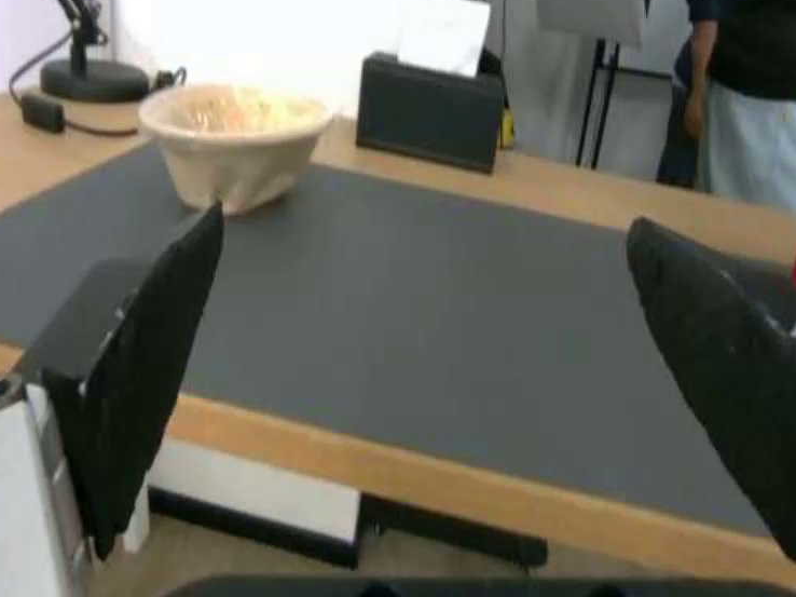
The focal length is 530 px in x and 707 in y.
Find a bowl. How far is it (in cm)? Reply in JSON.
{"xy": [234, 139], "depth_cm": 42.1}
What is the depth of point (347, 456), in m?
0.289
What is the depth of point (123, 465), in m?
0.087
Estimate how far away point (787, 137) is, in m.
1.153
